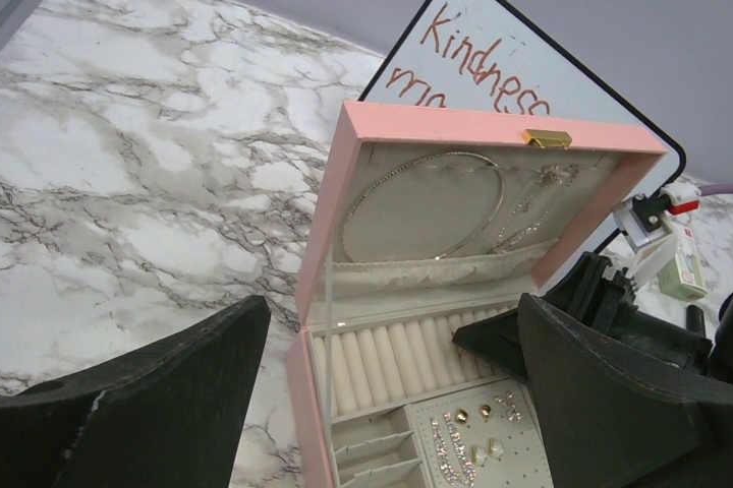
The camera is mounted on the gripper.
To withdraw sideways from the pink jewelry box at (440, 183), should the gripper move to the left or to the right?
left

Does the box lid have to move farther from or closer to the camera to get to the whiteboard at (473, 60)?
farther

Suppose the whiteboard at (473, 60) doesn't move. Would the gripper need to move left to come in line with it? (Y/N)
N

